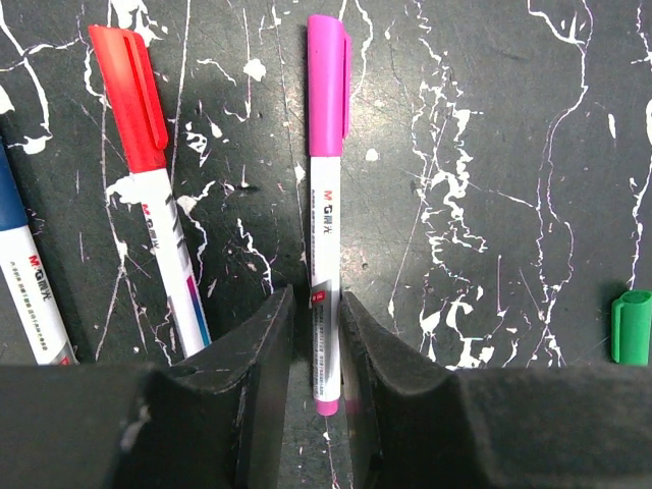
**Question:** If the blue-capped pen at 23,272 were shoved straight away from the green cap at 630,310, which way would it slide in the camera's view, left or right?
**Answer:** left

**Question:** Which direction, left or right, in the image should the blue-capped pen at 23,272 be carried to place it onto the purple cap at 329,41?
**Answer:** right

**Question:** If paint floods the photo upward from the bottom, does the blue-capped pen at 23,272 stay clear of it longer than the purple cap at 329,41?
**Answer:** no

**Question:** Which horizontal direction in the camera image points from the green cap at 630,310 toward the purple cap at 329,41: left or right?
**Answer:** left

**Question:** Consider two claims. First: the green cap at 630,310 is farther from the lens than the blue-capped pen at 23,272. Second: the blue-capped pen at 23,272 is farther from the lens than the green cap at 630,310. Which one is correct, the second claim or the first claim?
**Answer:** the first claim

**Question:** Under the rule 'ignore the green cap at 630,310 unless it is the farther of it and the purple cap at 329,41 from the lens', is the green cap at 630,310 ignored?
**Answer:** no

